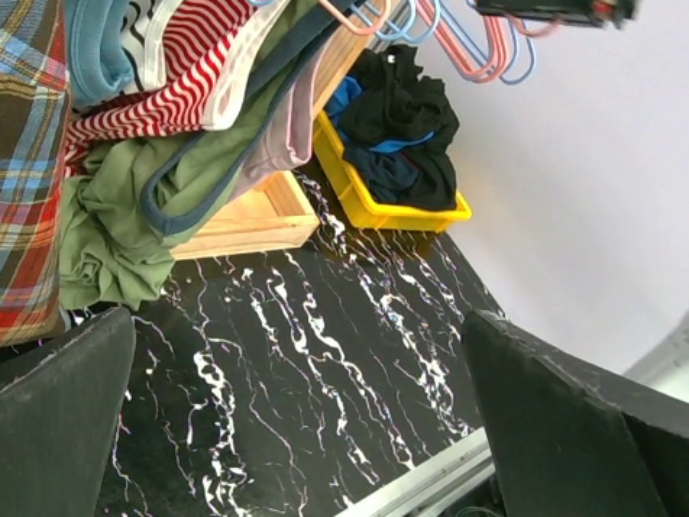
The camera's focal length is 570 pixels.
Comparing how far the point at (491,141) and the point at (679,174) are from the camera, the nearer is the point at (679,174).
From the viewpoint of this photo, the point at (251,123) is 45.9 cm away.
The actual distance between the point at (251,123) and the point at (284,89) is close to 4.3 cm.
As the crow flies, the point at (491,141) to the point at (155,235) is 68.9 cm.
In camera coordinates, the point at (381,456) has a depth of 63.4 cm.
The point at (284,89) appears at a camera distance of 43.8 cm.
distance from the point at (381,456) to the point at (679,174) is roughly 56.2 cm
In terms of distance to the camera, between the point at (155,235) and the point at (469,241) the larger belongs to the point at (469,241).
